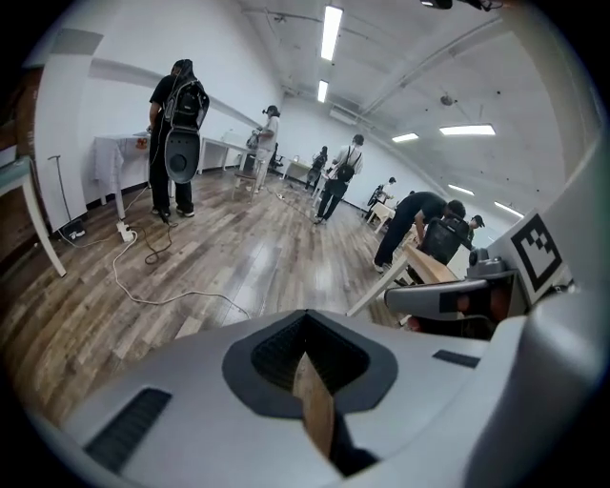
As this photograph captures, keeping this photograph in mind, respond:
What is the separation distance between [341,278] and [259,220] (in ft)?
4.025

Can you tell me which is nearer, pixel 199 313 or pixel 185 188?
pixel 199 313

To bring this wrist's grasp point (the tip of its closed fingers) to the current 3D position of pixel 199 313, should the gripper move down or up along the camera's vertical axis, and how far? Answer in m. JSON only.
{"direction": "down", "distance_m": 0.362}

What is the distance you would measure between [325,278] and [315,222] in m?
1.302

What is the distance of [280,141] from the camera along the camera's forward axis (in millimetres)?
4404

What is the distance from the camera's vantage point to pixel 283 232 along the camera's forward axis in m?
1.802

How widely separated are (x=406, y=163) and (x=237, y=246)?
20.674 feet

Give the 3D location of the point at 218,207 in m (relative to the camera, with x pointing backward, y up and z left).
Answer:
(-1.655, 0.440, 1.095)

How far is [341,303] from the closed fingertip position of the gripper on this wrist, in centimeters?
123.1

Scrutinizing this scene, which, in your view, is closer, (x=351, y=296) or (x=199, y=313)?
(x=199, y=313)

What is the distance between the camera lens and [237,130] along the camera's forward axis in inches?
104.82

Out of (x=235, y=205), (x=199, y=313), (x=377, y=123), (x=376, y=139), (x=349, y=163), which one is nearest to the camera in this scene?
(x=199, y=313)

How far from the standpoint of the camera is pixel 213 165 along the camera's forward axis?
2.614 m

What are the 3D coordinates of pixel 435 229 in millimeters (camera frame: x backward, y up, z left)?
(-1202, 131, -1378)

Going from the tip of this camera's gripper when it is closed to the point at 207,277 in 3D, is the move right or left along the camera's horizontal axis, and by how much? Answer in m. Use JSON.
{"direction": "left", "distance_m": 0.684}

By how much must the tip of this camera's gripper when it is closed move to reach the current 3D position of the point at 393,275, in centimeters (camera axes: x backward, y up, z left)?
(-69.5, -16.3, -54.9)

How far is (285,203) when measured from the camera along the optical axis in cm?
272.9

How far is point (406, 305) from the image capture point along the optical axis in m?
0.119

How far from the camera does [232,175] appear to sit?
9.504 feet

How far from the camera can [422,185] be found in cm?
470.0

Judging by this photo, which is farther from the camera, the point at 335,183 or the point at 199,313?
the point at 335,183

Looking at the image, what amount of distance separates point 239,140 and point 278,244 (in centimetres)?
211.0

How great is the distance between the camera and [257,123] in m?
3.189

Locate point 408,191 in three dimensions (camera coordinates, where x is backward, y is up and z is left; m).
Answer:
(-4.949, 2.074, -4.260)

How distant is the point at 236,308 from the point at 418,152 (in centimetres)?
691.9

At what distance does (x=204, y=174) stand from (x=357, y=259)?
125.37 inches

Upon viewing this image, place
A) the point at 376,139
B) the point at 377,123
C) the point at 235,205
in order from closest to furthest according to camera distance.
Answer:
the point at 235,205
the point at 377,123
the point at 376,139
